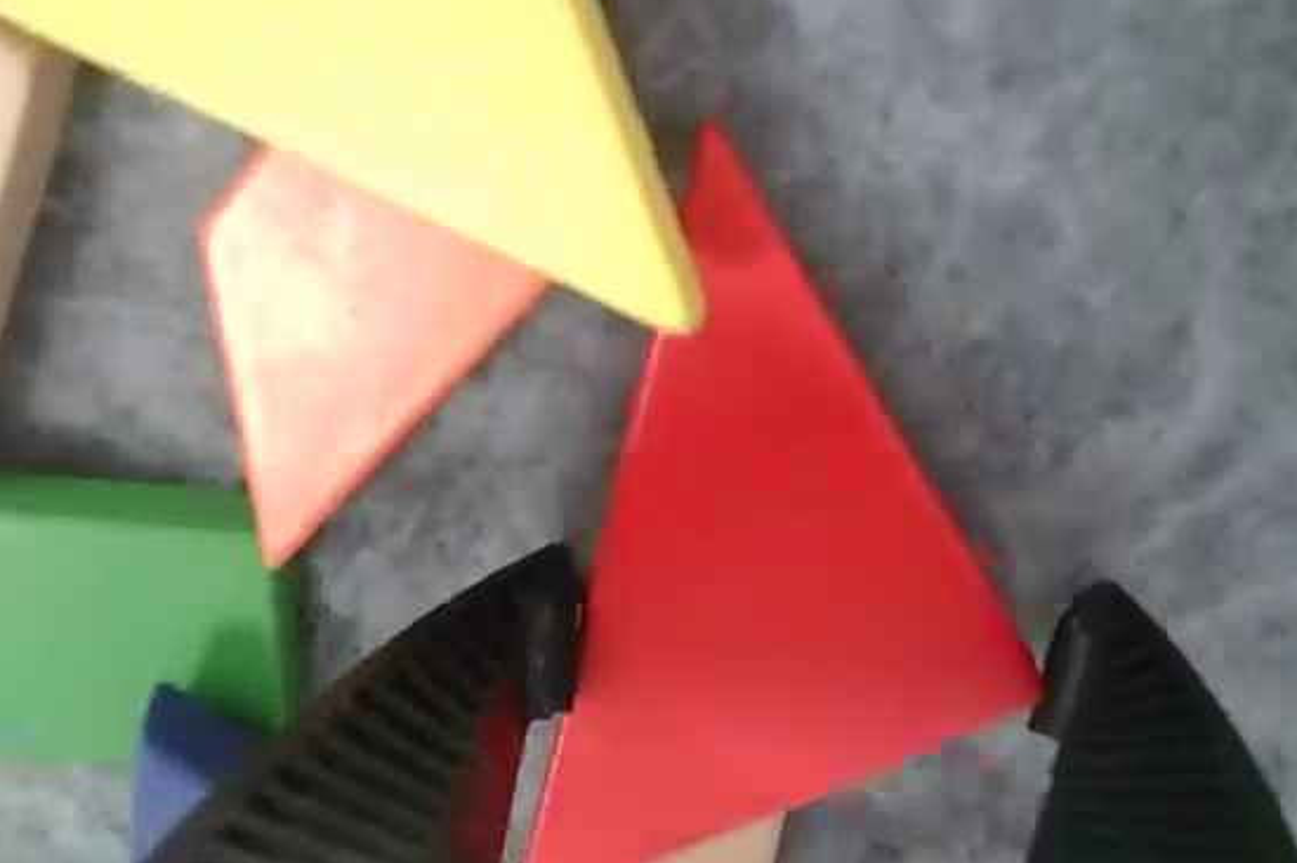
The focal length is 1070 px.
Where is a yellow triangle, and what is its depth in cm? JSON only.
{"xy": [333, 41], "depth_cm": 7.7}
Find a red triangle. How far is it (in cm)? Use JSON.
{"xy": [793, 536], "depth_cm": 10.7}
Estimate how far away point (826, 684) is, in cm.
11.4
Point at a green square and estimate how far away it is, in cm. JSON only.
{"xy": [83, 604], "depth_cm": 11.4}
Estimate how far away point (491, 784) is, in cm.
9.6
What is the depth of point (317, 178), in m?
0.090
